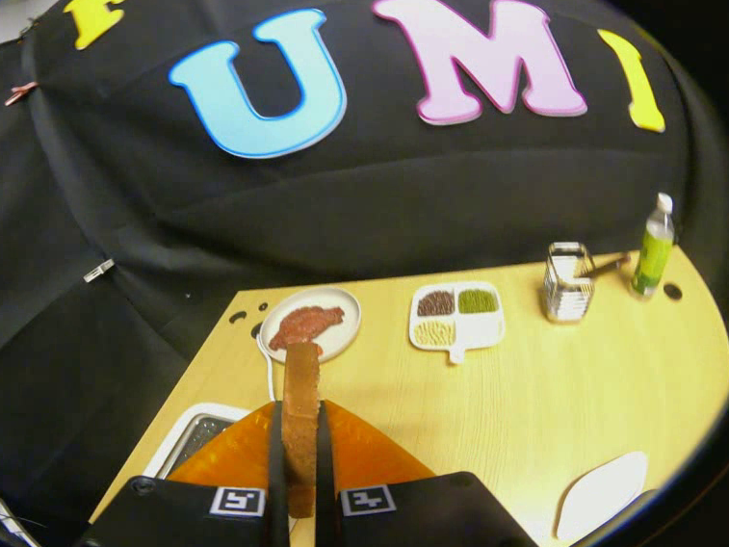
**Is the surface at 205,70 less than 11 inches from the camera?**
No.

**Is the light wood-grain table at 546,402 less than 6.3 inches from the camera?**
No.

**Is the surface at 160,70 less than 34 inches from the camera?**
Yes.

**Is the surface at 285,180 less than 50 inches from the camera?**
Yes.

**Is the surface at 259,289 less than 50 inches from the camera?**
Yes.

